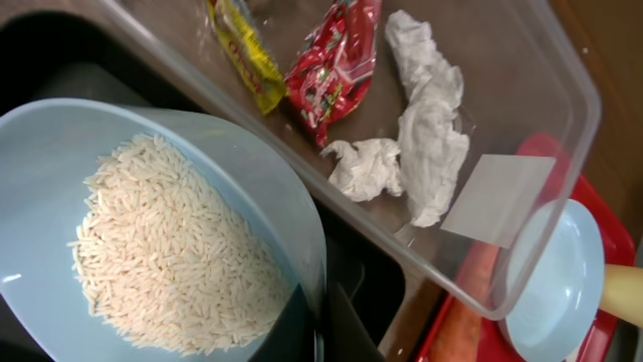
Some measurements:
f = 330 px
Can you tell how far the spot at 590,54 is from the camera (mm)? ~405mm
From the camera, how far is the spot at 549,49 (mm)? ~222mm
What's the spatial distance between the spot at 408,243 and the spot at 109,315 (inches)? ~9.1in
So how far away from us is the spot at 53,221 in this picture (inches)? ~4.4in
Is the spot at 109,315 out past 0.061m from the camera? yes
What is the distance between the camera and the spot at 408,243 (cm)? ~29.0cm
